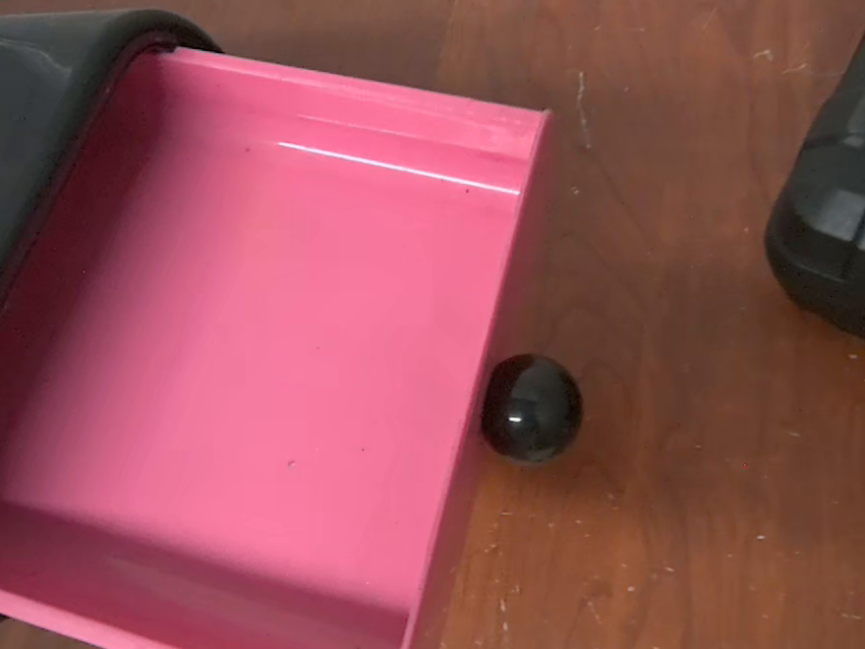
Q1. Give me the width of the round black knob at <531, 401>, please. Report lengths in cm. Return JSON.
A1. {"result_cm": 2.7}

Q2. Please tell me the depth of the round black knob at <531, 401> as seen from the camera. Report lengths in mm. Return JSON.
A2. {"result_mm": 181}

